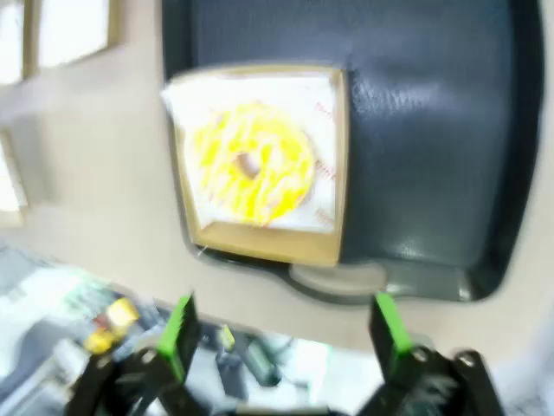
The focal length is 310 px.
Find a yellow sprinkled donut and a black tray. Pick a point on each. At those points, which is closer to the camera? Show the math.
Yellow sprinkled donut: at (254, 156), depth: about 22.6 cm
Black tray: at (445, 74), depth: about 18.8 cm
Compare the depths: 18.8 < 22.6
Closer to the camera: black tray
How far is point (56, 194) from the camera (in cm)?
40.7
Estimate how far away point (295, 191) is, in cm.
22.8
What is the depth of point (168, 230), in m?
0.345
